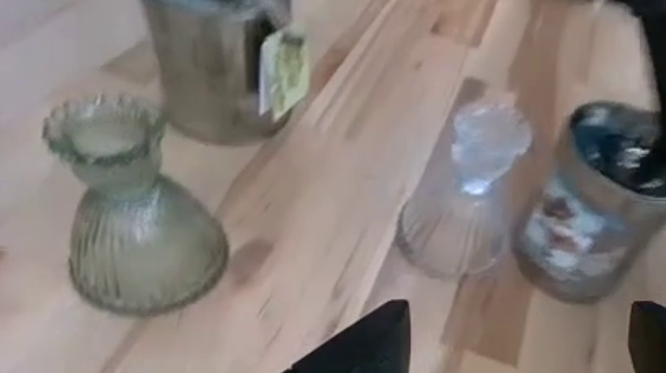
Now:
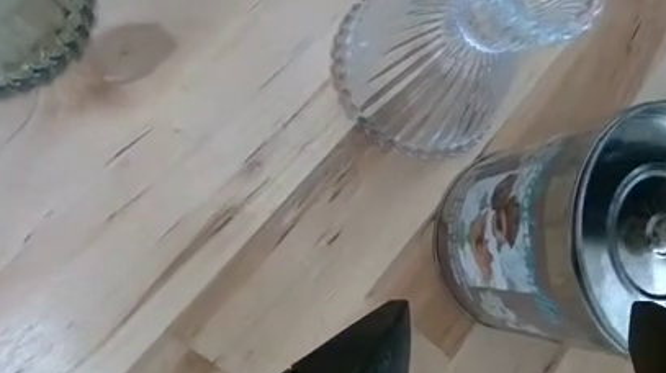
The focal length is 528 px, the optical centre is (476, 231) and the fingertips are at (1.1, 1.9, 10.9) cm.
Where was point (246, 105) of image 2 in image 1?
[321, 262]
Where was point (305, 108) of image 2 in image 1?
[355, 252]
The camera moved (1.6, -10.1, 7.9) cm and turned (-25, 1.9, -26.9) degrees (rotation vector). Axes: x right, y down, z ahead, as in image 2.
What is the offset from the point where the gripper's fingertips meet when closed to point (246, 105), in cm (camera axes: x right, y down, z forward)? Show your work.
In image 1: (321, 262)
Lens distortion: small
Corrected for the turn = (321, 262) rotated by (25, -1.9, 26.9) degrees = (346, -61)
Shift in y = -61 - 105 = -166 px
Pixels from centre = -61 - 231 = -292 px
Depth = (focal length * move down - pixels from centre * move ahead) / shift = (528 * (-10.1) - (-292) * 7.9) / (-166) = (-5332.8 - (-2306.8)) / (-166) = -3026 / (-166) = 18.2 cm
Right of the camera = (x - centre x) * depth / focal length = (246 - 476) * 18.2 / 528 = -7.9 cm
Down from the camera = (y - centre y) * depth / focal length = (105 - 231) * 18.2 / 528 = -4.3 cm
From the fingertips = (right, down, depth) - fingertips = (-7.9, -4.3, 18.2) - (1.1, 1.9, 10.9) = (-9.0, -6.2, 7.3) cm
Is that point where the fingertips would close? no
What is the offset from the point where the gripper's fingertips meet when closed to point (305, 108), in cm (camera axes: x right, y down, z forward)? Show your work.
In image 1: (355, 252)
Lens distortion: small
Corrected for the turn = (355, 252) rotated by (25, -1.9, 26.9) degrees = (385, -53)
Shift in y = -53 - 108 = -161 px
Pixels from centre = -53 - 231 = -284 px
Depth = (focal length * move down - pixels from centre * move ahead) / shift = (528 * (-10.1) - (-284) * 7.9) / (-161) = (-5332.8 - (-2243.6)) / (-161) = -3089.2 / (-161) = 19.2 cm
Right of the camera = (x - centre x) * depth / focal length = (305 - 476) * 19.2 / 528 = -6.2 cm
Down from the camera = (y - centre y) * depth / focal length = (108 - 231) * 19.2 / 528 = -4.5 cm
From the fingertips = (right, down, depth) - fingertips = (-6.2, -4.5, 19.2) - (1.1, 1.9, 10.9) = (-7.3, -6.4, 8.3) cm
Is that point where the fingertips would close? no
